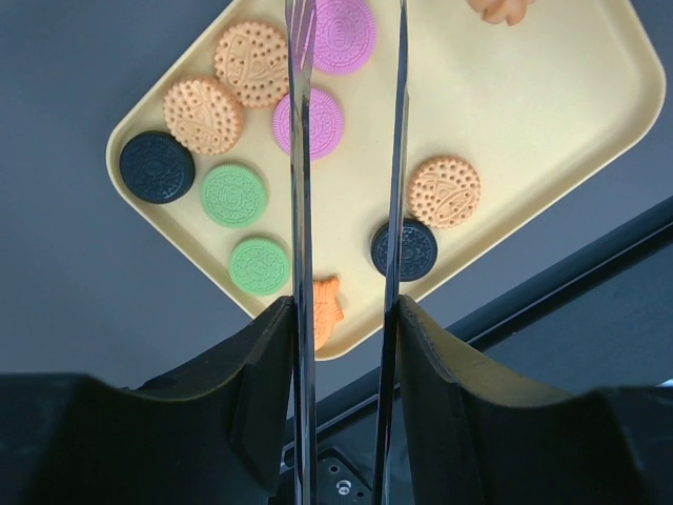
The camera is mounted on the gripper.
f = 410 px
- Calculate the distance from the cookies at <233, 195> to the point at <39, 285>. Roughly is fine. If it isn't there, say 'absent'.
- The distance is about 17 cm.
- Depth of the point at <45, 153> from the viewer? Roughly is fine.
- I'd say 27 cm.
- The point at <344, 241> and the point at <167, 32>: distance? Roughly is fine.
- Around 17 cm.
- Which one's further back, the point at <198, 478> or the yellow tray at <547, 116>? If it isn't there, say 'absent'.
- The yellow tray at <547, 116> sits farther back.
